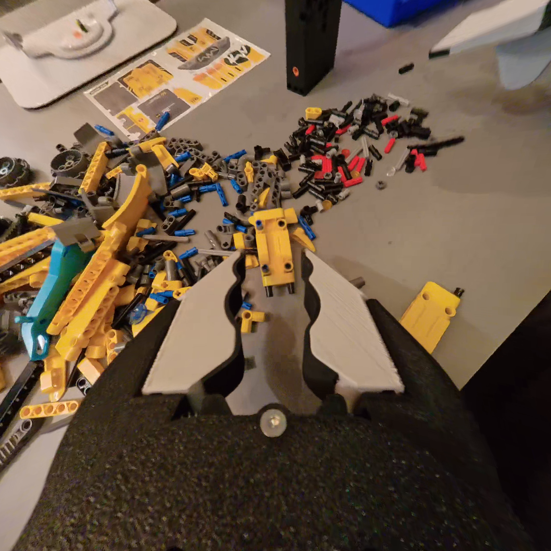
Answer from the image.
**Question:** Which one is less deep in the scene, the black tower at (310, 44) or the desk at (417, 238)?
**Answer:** The desk

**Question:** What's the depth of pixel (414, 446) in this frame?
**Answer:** 48 mm

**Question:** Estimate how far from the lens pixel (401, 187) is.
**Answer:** 199 mm

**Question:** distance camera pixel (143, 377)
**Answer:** 65 mm

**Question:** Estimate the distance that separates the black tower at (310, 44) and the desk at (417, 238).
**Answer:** 199 mm

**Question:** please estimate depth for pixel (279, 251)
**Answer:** 173 mm

